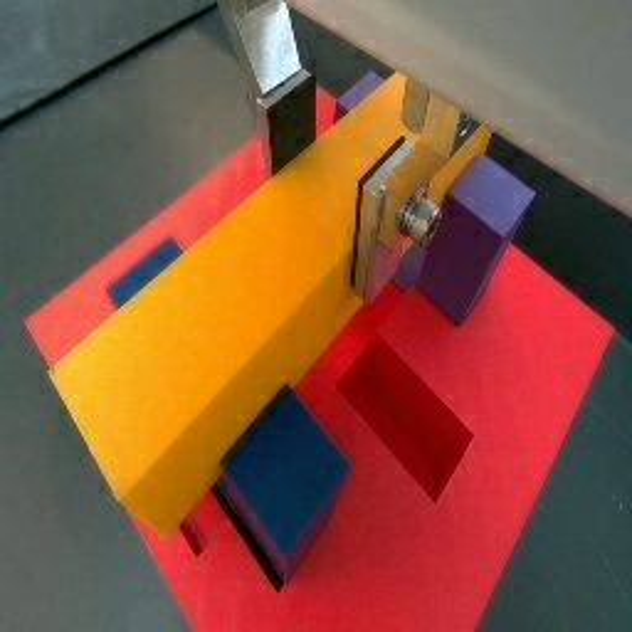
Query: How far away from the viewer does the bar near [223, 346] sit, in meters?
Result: It's 0.107 m away.
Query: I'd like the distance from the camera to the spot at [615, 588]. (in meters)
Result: 0.211 m.
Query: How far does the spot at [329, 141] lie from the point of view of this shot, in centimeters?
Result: It's about 14.7 cm away.
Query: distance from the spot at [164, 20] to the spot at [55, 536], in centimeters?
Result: Around 38.7 cm, point to point.
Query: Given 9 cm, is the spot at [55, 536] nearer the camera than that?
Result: nope
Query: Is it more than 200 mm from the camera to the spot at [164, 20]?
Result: yep
